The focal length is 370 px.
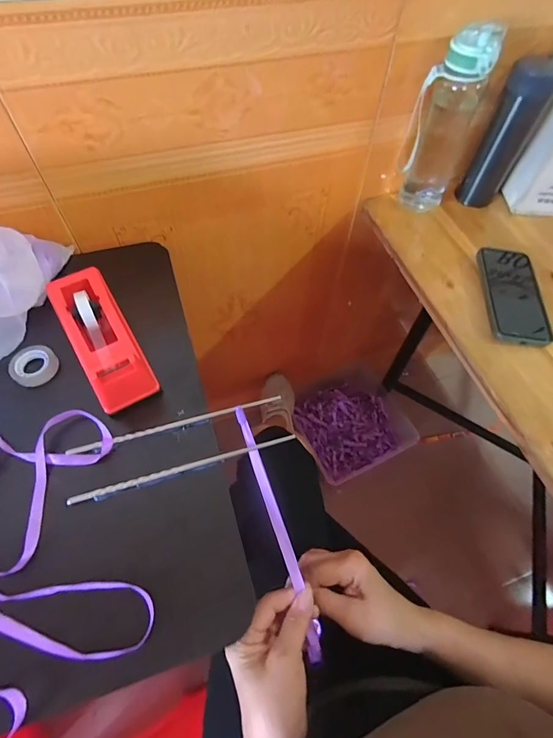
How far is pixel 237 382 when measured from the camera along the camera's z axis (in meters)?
1.044

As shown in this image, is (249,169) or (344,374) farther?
(344,374)

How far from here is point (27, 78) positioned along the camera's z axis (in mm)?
380

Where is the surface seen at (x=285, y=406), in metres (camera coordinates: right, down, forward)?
(0.023, 0.094, 0.950)

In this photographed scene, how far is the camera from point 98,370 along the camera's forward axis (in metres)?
0.355

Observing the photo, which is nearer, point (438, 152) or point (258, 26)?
point (258, 26)

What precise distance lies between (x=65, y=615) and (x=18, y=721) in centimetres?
10.1

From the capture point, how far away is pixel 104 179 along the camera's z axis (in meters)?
0.491

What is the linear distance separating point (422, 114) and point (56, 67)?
45.7cm

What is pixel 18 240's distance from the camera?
0.437 metres

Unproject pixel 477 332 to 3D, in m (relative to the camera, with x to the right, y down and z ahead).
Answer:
(0.271, -0.049, 0.505)

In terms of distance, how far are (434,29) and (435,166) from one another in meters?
0.174

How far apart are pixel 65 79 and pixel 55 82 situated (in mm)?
10

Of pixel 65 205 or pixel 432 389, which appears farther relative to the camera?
pixel 432 389

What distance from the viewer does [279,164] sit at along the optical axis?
0.553m

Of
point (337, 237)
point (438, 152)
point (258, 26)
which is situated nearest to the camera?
point (258, 26)

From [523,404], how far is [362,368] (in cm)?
76.9

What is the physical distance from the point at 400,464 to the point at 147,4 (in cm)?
120.7

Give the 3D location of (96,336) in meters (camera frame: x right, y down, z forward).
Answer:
(-0.181, -0.032, 0.378)

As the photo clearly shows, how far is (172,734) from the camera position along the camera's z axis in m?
0.665

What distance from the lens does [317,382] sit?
121.1 cm

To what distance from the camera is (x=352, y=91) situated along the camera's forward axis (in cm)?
50.2

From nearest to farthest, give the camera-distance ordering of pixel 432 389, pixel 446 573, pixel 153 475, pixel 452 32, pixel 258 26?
pixel 153 475 < pixel 258 26 < pixel 452 32 < pixel 446 573 < pixel 432 389
